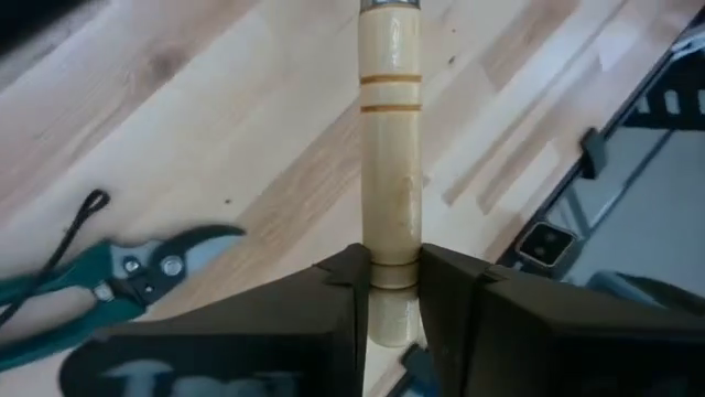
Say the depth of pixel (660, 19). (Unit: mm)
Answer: Maybe 404mm.
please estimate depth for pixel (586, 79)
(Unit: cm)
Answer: I'd estimate 37.1cm.
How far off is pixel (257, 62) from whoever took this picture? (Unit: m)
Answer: Approximately 0.224m.
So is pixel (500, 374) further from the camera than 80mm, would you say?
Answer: no
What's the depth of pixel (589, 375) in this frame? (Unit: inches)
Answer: It's roughly 1.7in from the lens.
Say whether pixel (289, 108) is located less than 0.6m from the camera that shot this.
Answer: yes
